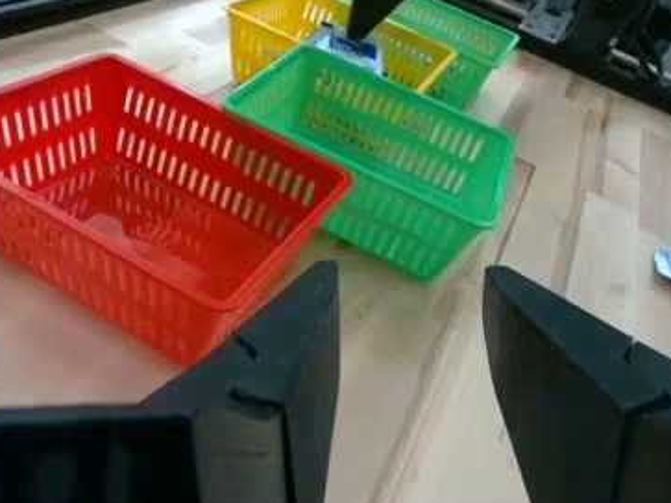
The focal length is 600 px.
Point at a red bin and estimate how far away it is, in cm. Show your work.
Pixel: (126, 189)
Opposite edges: (50, 281), (171, 85)
Apparent span = √((171 − 50)² + (281 − 85)²) = 230 px
Physical span ≈ 11.8 cm
Distance from the camera = focal length × physical span / apparent span = 600 × 11.8 / 230 = 30.8 cm
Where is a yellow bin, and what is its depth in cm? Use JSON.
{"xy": [298, 6], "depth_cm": 53.0}
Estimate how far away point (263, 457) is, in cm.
5.3
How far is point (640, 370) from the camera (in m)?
0.068
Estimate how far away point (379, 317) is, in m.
0.317
